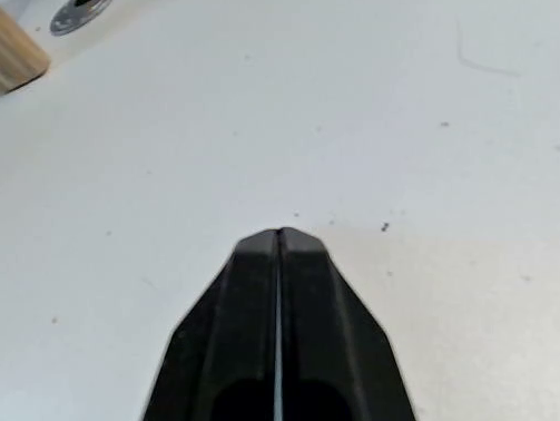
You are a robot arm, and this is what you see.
Input: The surface at x=508, y=281 is how far from the camera?
Output: About 9.0 centimetres.
Input: How far is the surface at x=101, y=415 located from the surface at x=140, y=254?
Output: About 5.4 centimetres.
Input: Which has more distance from the camera: the surface at x=72, y=29 or the surface at x=293, y=208?
Output: The surface at x=72, y=29.
Input: Report the depth value at the surface at x=527, y=341.
Output: About 8.2 centimetres.
Input: Guess how far the surface at x=101, y=415 is from the lens.
Output: About 9.8 centimetres.
Input: What's the depth to the surface at x=110, y=397?
Output: About 10.0 centimetres.
Input: From the camera, how far is the surface at x=140, y=254?
Output: About 12.8 centimetres.
